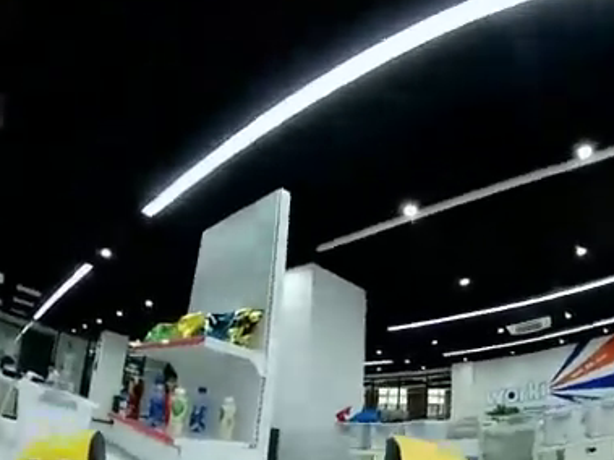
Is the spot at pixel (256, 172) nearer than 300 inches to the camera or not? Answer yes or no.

yes

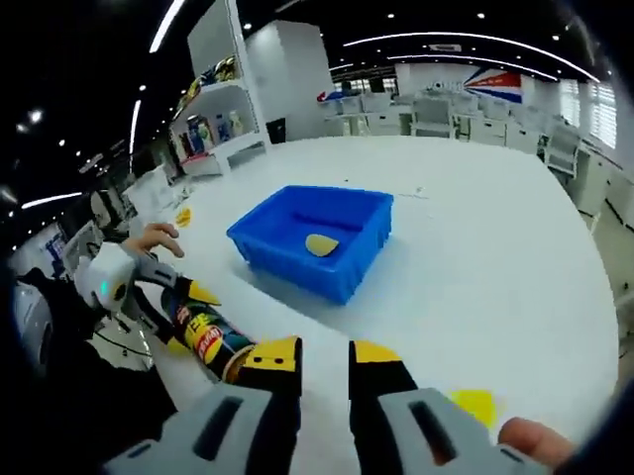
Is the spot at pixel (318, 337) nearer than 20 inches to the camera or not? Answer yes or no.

yes

